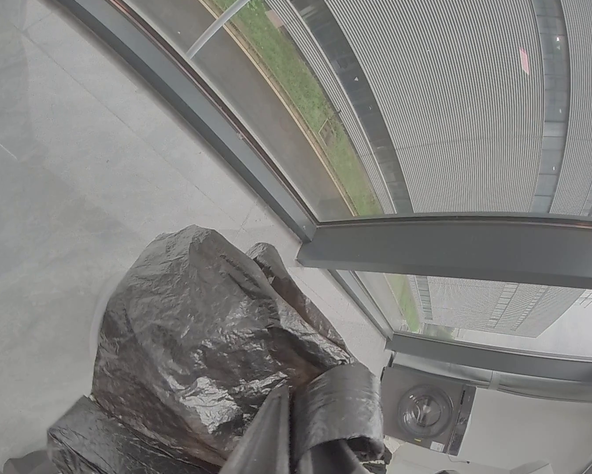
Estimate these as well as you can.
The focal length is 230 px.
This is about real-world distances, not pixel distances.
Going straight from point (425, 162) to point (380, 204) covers 20.4 centimetres.
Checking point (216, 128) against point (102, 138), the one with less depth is point (102, 138).
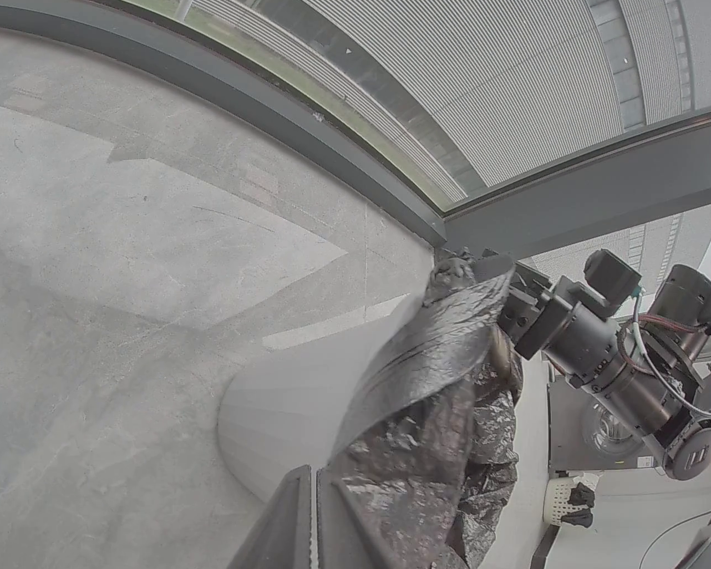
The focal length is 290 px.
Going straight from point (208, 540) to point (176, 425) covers 14.1 centimetres.
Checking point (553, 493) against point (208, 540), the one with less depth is point (208, 540).
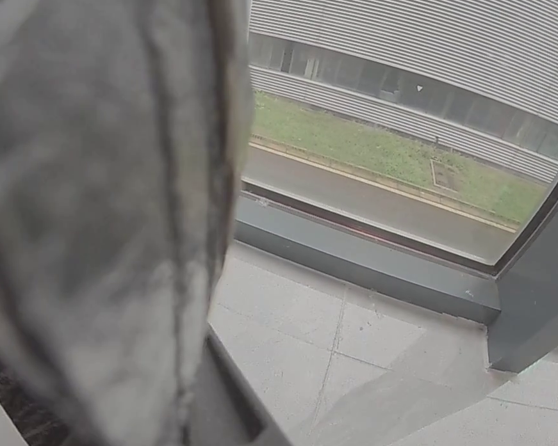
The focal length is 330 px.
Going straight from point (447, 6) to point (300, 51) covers 20.1 centimetres.
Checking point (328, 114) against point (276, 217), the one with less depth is point (328, 114).
